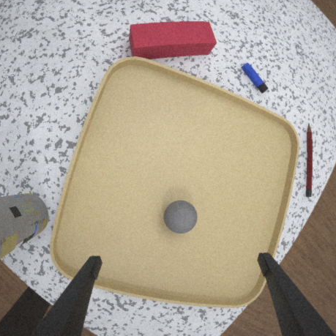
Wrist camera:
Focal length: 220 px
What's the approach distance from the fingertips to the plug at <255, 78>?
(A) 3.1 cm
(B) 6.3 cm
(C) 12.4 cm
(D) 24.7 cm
(D) 24.7 cm

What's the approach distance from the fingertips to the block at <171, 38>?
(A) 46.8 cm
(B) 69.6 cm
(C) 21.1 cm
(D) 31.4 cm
(C) 21.1 cm

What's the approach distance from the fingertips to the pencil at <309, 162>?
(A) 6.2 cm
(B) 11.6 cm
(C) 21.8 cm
(C) 21.8 cm

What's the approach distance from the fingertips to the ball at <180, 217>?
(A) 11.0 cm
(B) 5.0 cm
(A) 11.0 cm

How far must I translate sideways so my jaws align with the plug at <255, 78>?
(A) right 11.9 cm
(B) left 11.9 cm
(A) right 11.9 cm

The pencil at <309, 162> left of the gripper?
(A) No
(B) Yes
(A) No

